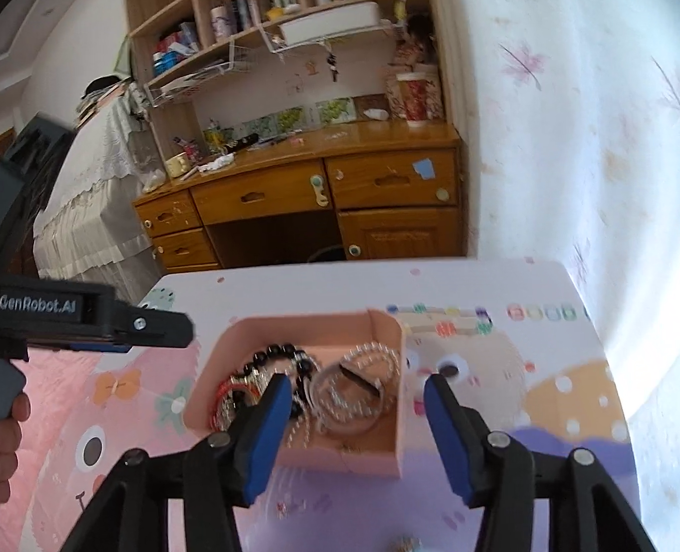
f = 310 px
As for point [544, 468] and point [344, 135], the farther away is point [344, 135].
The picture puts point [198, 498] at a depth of 50 millimetres.
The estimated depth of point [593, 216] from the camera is 218 millimetres.
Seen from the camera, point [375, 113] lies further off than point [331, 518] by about 874 millimetres.
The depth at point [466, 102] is 514 millimetres.
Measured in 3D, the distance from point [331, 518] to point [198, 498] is 168 millimetres.
